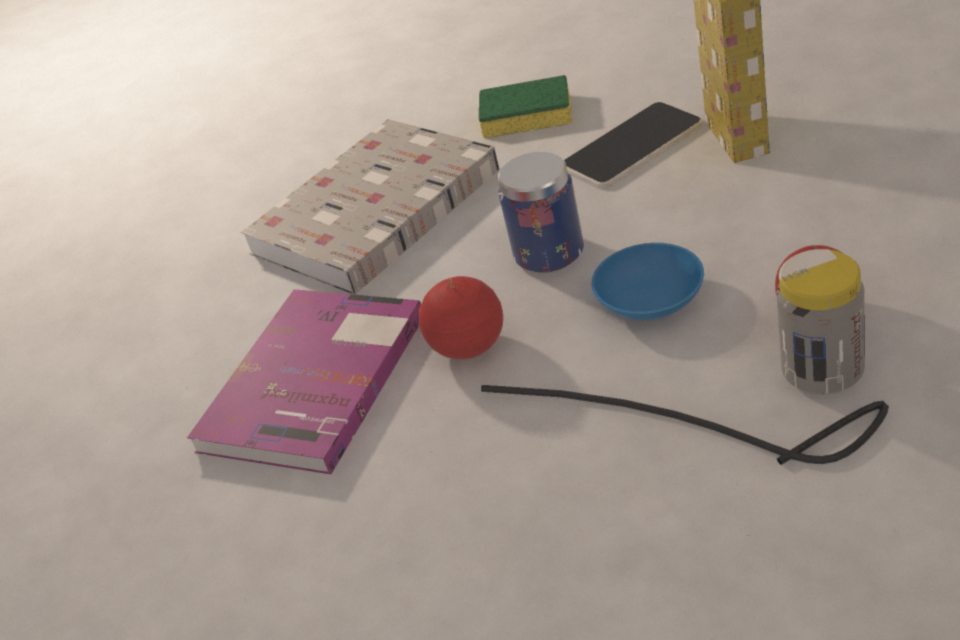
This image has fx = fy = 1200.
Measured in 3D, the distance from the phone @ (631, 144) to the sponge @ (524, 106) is 0.15m.
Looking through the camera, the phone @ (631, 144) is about 1.34m away.
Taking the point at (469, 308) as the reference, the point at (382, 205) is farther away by 0.22m.
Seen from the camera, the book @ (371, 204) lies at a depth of 1.31m.
